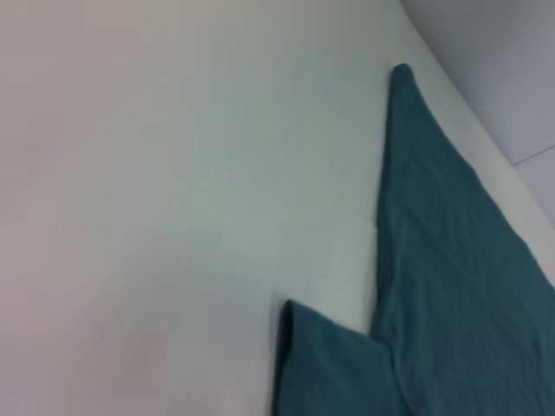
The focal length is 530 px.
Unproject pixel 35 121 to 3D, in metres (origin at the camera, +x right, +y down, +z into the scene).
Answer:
(-0.084, -0.032, 0.189)

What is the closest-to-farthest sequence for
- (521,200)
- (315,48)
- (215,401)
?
(215,401) → (315,48) → (521,200)

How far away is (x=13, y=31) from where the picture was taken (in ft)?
0.655

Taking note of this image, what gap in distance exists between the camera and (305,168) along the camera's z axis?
0.339 metres

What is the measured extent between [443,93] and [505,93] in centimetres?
15.4

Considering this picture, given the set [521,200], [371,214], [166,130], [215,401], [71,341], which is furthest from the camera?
[521,200]

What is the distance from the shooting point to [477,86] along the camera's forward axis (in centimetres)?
85.5

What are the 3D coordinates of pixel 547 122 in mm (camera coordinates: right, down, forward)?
(454, -146, 877)

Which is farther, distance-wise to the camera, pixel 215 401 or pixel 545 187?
pixel 545 187

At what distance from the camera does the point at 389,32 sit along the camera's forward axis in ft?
2.272

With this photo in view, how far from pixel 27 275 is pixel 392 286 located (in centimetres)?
24.2

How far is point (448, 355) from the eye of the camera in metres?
0.368

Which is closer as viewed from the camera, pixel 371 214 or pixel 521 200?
pixel 371 214

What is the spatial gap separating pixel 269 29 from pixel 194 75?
0.430ft

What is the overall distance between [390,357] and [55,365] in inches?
7.95

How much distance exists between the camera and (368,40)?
1.948ft

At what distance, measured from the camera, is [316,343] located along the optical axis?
0.256 m

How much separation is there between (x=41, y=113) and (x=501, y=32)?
0.780 m

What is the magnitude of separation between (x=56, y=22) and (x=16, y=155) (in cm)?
7.4

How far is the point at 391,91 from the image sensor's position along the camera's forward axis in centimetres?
56.9

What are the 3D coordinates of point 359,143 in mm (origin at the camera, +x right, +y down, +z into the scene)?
(72, -56, 433)

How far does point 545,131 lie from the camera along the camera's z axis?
0.888 m

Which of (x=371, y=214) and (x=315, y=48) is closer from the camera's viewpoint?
(x=371, y=214)
